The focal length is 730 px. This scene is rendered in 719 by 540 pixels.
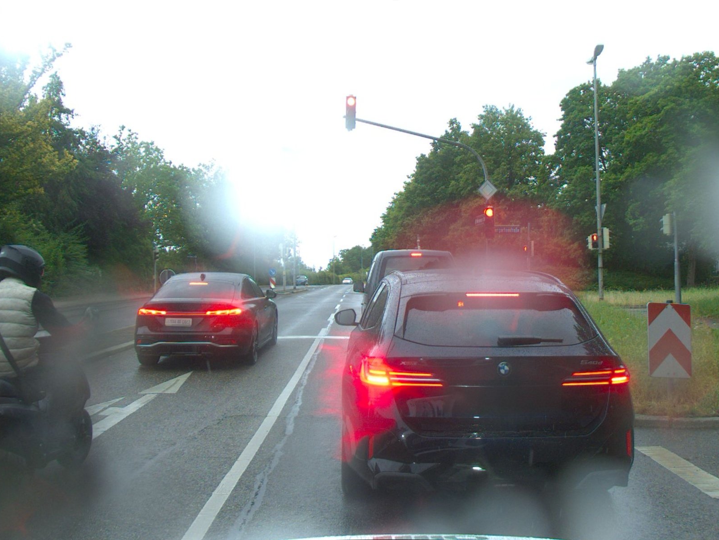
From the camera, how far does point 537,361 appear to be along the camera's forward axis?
4136mm

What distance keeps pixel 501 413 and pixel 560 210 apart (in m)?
46.8

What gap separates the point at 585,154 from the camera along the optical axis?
4918cm

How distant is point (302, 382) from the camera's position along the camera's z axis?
992 centimetres

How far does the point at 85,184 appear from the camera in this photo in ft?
126

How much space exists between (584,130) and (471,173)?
11.7m

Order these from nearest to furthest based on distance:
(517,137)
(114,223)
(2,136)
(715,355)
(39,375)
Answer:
(39,375) < (715,355) < (2,136) < (114,223) < (517,137)

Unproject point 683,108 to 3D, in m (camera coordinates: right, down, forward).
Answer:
(18.76, -8.92, 41.18)

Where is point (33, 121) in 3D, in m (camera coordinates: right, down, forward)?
(-12.71, -5.51, 28.91)

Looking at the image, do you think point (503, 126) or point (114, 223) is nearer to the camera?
point (114, 223)

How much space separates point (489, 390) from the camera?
4.10 meters

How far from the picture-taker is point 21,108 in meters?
29.1

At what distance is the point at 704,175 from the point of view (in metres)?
19.1

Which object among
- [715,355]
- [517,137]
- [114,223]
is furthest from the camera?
[517,137]

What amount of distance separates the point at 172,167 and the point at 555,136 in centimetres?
4083

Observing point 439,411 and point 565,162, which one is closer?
point 439,411

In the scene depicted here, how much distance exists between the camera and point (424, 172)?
6751 cm

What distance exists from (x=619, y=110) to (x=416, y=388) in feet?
158

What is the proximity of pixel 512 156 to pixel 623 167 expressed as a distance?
14044mm

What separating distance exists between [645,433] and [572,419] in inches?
15.9

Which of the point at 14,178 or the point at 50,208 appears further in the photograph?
the point at 50,208

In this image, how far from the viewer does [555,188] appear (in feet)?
162

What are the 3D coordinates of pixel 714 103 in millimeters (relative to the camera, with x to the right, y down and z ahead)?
(21111, -9406, 42203)
